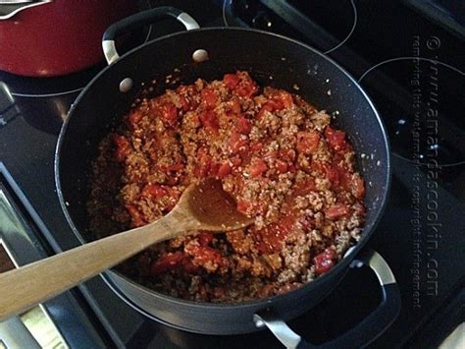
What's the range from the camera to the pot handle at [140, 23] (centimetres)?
94.6cm
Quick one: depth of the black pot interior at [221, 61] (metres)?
0.994m
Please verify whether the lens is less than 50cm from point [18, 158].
no
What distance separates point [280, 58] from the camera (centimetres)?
97.7cm
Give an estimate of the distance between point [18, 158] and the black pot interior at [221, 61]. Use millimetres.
222mm
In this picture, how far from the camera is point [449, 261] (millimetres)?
920mm
